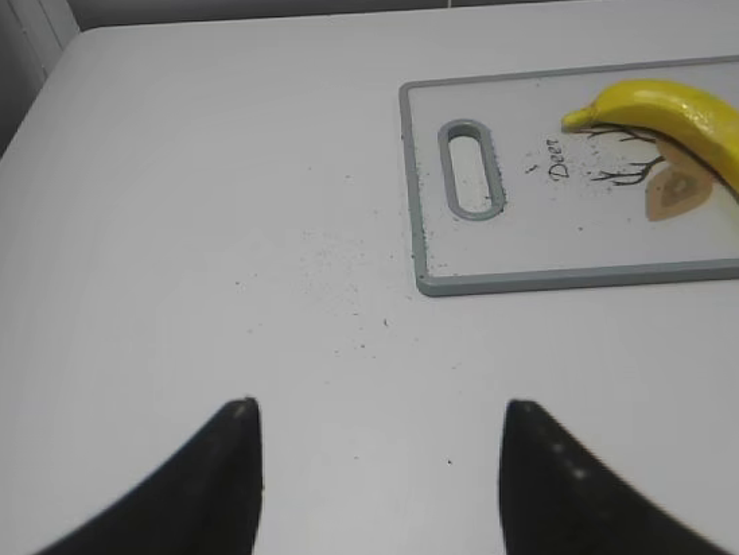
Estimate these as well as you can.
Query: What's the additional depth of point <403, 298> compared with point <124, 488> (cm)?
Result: 6.9
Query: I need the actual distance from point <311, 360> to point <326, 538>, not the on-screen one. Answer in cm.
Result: 10.4
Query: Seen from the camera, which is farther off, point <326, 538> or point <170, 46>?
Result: point <170, 46>
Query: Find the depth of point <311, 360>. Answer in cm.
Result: 39.5
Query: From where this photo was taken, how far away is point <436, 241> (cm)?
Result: 44.3
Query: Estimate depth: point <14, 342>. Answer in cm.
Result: 41.8
